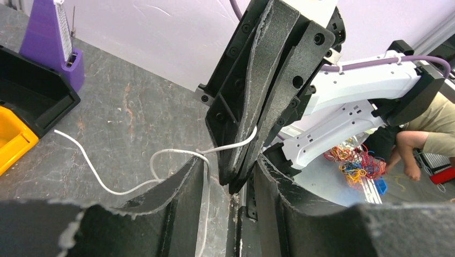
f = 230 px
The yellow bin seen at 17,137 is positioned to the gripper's left.
